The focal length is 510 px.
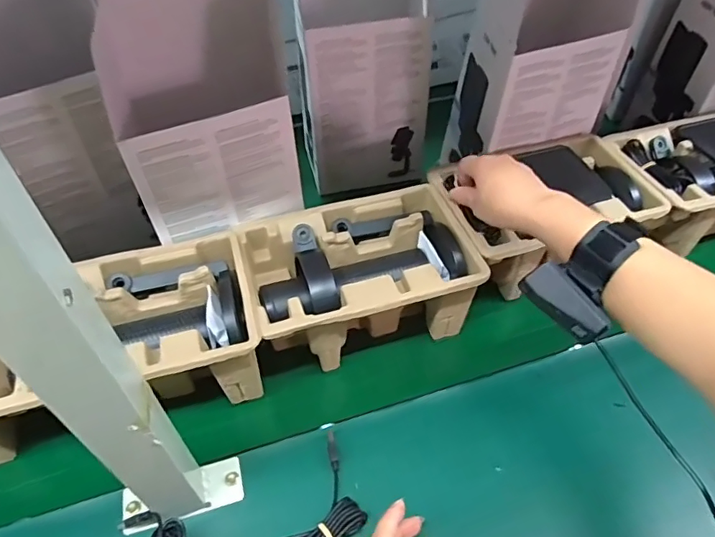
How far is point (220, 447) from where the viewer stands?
0.53 meters

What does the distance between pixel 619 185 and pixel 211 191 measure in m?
0.44

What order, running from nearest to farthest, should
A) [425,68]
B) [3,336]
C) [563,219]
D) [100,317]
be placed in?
[3,336] → [100,317] → [563,219] → [425,68]

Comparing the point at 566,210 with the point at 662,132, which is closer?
the point at 566,210

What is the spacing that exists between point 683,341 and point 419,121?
0.42 metres

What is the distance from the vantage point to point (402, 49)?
58.2 centimetres

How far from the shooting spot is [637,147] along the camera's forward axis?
23.98 inches

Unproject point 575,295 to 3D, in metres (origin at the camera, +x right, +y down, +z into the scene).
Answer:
(0.170, 0.021, 0.397)

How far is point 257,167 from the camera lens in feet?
1.63

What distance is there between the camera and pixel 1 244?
0.646 ft

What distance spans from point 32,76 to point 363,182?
1.304 feet

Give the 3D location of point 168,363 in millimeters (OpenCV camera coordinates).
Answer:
(-150, 76, 409)

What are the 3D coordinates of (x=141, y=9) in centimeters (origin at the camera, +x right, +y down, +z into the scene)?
(-18.9, -22.6, 45.9)

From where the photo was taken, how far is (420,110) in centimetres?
65.8

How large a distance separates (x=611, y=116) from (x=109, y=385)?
2.722 ft

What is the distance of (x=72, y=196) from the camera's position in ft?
1.84

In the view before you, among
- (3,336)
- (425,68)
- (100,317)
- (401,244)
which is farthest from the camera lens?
(425,68)

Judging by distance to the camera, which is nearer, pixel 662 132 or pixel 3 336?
pixel 3 336

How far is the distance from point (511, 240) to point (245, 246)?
26.6 centimetres

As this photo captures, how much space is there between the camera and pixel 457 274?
1.683 feet

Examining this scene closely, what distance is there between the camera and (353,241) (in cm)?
53.5

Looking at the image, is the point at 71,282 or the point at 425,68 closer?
the point at 71,282

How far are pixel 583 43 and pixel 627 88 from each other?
1.018ft
